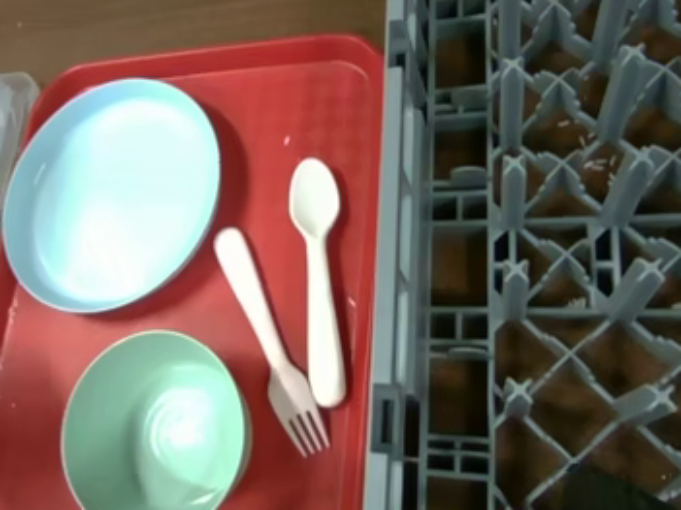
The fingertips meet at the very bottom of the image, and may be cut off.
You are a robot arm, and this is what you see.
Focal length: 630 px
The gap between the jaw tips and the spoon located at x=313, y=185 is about 0.333 m.
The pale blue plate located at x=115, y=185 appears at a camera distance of 0.480 m.
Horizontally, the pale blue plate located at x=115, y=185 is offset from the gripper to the left.
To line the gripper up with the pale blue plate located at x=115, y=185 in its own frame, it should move 0.114 m left and 0.076 m down.
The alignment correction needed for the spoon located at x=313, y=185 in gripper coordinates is 0.032 m right and 0.056 m down.
